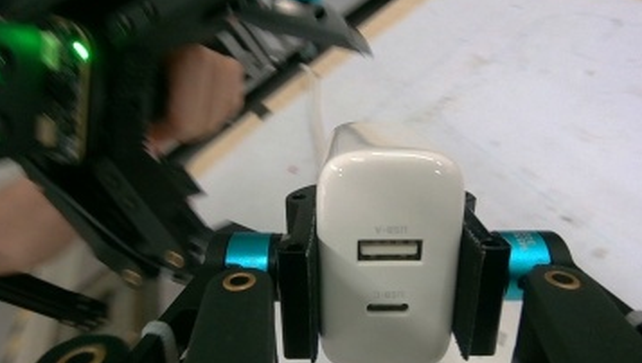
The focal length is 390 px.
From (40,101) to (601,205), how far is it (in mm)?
317

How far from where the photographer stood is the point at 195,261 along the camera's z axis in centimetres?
14.0

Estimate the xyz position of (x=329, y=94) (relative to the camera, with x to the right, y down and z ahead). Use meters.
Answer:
(0.012, -0.113, 0.512)

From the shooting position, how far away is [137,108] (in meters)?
0.147

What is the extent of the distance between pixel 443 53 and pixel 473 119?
0.124 meters

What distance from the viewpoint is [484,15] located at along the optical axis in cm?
45.4

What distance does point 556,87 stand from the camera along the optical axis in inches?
13.37

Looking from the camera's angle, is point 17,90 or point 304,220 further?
point 17,90

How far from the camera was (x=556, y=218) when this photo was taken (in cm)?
26.9

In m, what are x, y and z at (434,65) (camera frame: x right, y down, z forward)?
(0.129, -0.131, 0.442)

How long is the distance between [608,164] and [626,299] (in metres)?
0.102

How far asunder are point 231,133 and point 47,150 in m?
0.439

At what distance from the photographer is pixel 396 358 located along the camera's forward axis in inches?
3.47

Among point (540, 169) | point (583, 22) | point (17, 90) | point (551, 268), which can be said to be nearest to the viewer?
point (551, 268)

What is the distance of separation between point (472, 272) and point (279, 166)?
0.399 m

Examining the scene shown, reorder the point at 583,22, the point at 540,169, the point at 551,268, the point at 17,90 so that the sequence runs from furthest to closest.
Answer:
the point at 583,22 > the point at 540,169 > the point at 17,90 > the point at 551,268

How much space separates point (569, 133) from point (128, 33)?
314 millimetres

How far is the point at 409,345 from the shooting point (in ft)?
0.286

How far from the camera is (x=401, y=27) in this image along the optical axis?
1.724 feet

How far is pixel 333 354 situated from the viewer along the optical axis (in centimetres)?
8.9

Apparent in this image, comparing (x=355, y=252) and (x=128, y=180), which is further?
(x=128, y=180)

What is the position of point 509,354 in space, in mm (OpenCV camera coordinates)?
(105, 96, 209)

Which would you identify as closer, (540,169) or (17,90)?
(17,90)
